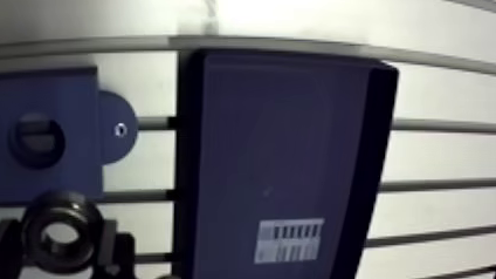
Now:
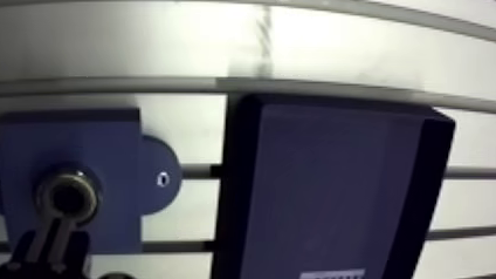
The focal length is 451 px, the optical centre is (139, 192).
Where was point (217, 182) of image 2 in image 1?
[173, 133]
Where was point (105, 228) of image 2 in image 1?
[69, 178]
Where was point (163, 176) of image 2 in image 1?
[120, 127]
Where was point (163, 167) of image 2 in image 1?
[120, 118]
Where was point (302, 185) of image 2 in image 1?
[254, 135]
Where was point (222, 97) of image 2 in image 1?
[173, 54]
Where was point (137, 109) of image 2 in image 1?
[94, 67]
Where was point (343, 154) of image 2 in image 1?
[292, 105]
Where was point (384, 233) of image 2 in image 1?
[340, 183]
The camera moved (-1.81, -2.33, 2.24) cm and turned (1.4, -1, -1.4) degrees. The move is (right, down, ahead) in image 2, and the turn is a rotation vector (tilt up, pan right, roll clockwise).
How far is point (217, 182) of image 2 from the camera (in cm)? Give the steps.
Same point in image 1: (173, 133)
Lens distortion: small
With the camera's turn undone = (173, 133) rotated by (-1.4, 1, 1.4) degrees = (182, 145)
Disparity in y = 145 - 182 = -37 px
Pixels from centre = 145 - 192 = -47 px
Depth = (focal length * move down - pixels from centre * move ahead) / disparity = (451 * (-2.33) - (-47) * 2.24) / (-37) = (-1050.83 - (-105.28)) / (-37) = -945.55 / (-37) = 25.6 cm
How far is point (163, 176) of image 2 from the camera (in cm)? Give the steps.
Same point in image 1: (120, 127)
Lens distortion: small
With the camera's turn undone = (120, 127) rotated by (-1.4, 1, 1.4) degrees = (129, 138)
Disparity in y = 138 - 176 = -38 px
Pixels from centre = 138 - 192 = -54 px
Depth = (focal length * move down - pixels from centre * move ahead) / disparity = (451 * (-2.33) - (-54) * 2.24) / (-38) = (-1050.83 - (-120.96)) / (-38) = -929.87 / (-38) = 24.5 cm
